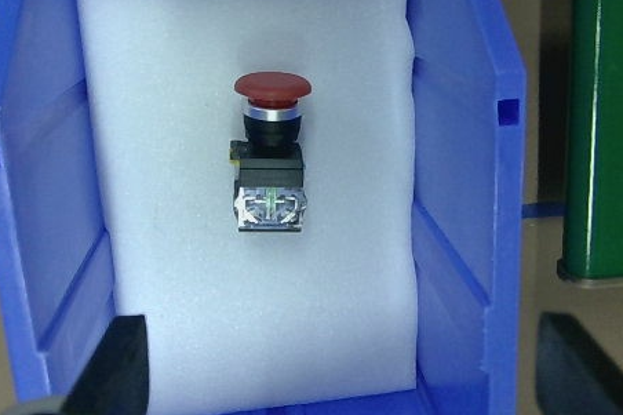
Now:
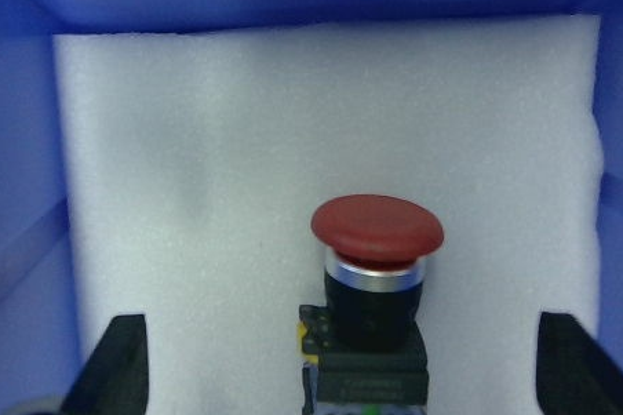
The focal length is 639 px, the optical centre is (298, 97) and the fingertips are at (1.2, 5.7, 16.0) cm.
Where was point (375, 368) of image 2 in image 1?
[273, 167]
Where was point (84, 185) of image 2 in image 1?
[97, 69]
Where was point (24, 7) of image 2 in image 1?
out of view
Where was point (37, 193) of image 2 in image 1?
[70, 72]
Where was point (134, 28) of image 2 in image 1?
out of view
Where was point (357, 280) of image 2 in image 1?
[261, 115]
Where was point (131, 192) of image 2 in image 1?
[125, 74]
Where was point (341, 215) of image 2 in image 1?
[251, 79]
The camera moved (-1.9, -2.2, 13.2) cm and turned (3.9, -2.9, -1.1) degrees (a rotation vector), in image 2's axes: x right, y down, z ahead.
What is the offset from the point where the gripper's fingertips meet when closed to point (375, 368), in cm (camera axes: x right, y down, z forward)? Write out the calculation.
Match in image 1: (273, 167)
Lens distortion: small
With the camera's turn undone = (273, 167) rotated by (-3.9, 2.9, 1.1) degrees = (304, 211)
Shift in y = 211 - 368 = -157 px
Pixels from centre = 211 - 97 = 114 px
Depth = (focal length × move down - pixels from centre × move ahead) / shift = (639 × (-2.2) - 114 × 13.2) / (-157) = (-1405.8 - 1504.8) / (-157) = -2910.6 / (-157) = 18.5 cm
Right of the camera = (x - centre x) × depth / focal length = (375 - 298) × 18.5 / 639 = 2.2 cm
Down from the camera = (y - centre y) × depth / focal length = (368 - 97) × 18.5 / 639 = 7.8 cm
From the fingertips = (right, down, depth) - fingertips = (2.2, 7.8, 18.5) - (1.2, 5.7, 16.0) = (1.0, 2.1, 2.5) cm
Between the fingers? no
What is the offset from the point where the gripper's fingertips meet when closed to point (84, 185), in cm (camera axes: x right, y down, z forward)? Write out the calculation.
Match in image 1: (97, 69)
Lens distortion: small
With the camera's turn undone = (97, 69) rotated by (-3.9, 2.9, 1.1) degrees = (132, 109)
Shift in y = 109 - 185 = -76 px
Pixels from centre = 109 - 97 = 12 px
Depth = (focal length × move down - pixels from centre × move ahead) / shift = (639 × (-2.2) - 12 × 13.2) / (-76) = (-1405.8 - 158.4) / (-76) = -1564.2 / (-76) = 20.6 cm
Right of the camera = (x - centre x) × depth / focal length = (84 - 298) × 20.6 / 639 = -6.9 cm
Down from the camera = (y - centre y) × depth / focal length = (185 - 97) × 20.6 / 639 = 2.8 cm
From the fingertips = (right, down, depth) - fingertips = (-6.9, 2.8, 20.6) - (1.2, 5.7, 16.0) = (-8.1, -2.9, 4.6) cm
Between the fingers? no
